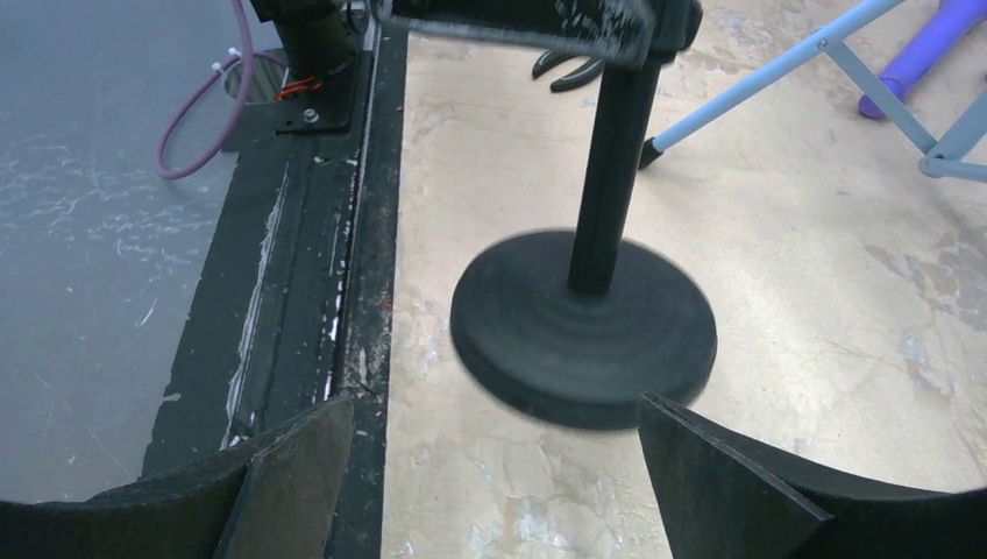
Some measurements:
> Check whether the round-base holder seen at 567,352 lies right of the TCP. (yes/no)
yes
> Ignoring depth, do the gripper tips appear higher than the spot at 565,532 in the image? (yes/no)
Yes.
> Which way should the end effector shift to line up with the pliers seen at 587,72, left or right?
From what I can see, right.
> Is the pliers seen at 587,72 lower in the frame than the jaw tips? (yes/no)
No.
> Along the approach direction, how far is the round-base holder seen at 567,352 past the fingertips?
Looks like 3.3 cm.
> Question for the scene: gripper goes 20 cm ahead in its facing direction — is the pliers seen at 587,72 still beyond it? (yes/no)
yes
